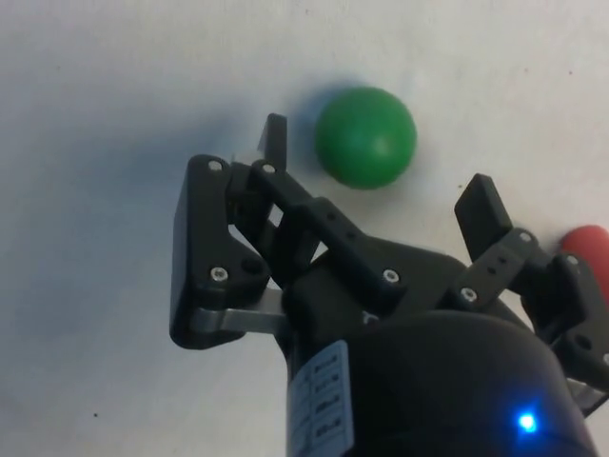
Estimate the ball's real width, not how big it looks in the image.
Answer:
Probably around 0.044 metres.
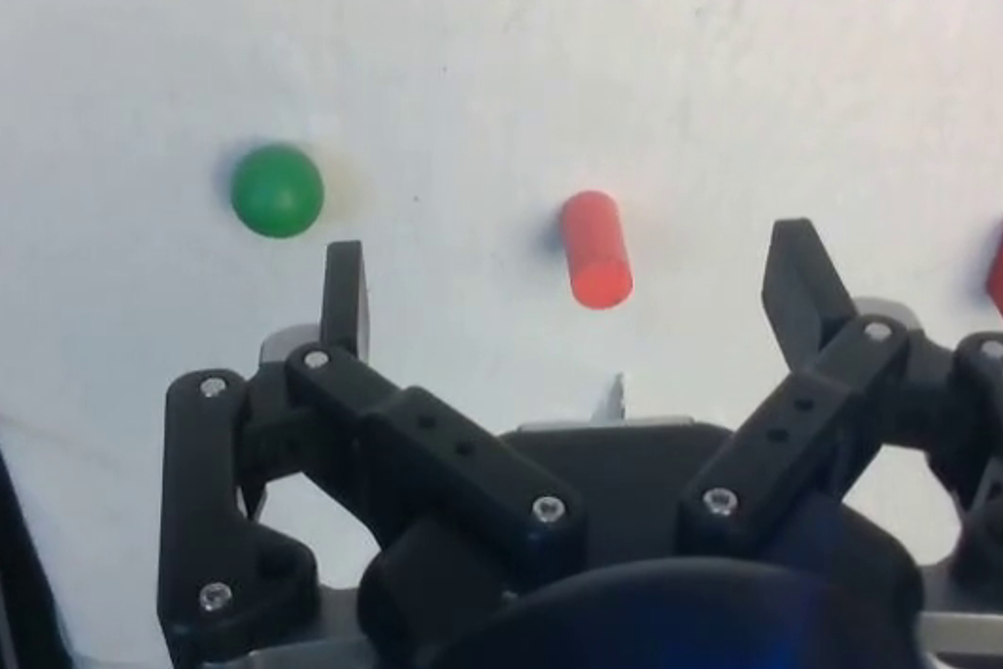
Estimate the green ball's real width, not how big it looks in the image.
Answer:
Probably around 0.044 metres.
